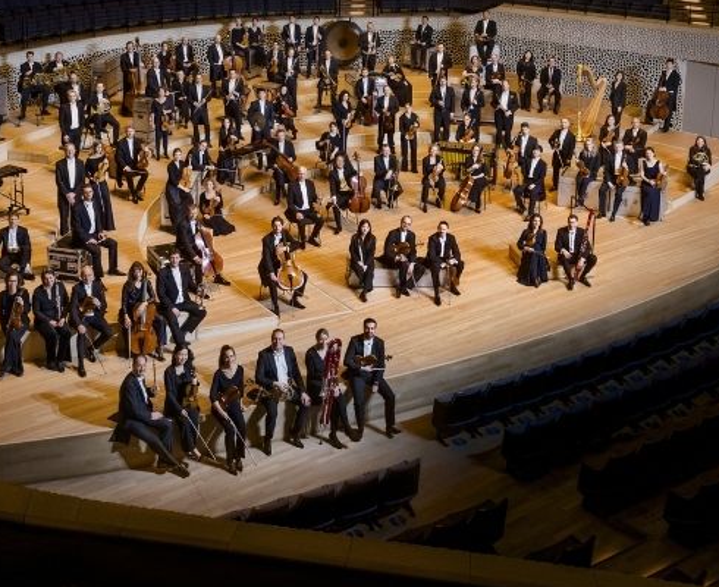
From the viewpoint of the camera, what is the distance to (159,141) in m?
17.4

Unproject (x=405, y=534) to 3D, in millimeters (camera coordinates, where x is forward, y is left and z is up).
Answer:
(7725, -291, -1523)

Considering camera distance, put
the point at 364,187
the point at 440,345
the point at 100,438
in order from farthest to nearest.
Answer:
the point at 364,187 > the point at 440,345 > the point at 100,438

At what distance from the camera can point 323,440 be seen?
10648 millimetres

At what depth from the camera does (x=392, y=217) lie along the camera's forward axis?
15671mm

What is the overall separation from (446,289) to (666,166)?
618cm

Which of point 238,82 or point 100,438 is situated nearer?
point 100,438

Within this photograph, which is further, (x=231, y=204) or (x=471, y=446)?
(x=231, y=204)

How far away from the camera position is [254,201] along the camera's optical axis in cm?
1634

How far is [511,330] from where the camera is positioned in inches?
490

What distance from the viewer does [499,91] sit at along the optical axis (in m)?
18.7

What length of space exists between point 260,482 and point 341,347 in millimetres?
1527

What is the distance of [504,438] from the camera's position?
1012cm

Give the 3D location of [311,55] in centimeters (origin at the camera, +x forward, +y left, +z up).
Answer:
(2184, 86, 432)

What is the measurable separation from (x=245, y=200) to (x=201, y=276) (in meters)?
4.04

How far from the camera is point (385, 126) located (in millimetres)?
17233

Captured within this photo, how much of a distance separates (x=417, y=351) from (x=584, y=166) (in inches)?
196

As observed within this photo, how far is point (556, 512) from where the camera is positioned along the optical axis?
9351 mm

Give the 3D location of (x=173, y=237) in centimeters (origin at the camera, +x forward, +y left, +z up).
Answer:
(1462, 224, 68)

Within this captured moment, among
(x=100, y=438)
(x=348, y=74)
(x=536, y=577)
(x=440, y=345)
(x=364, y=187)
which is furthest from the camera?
(x=348, y=74)

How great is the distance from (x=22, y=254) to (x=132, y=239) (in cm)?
208

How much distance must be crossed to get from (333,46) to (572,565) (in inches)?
493

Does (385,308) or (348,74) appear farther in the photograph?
(348,74)
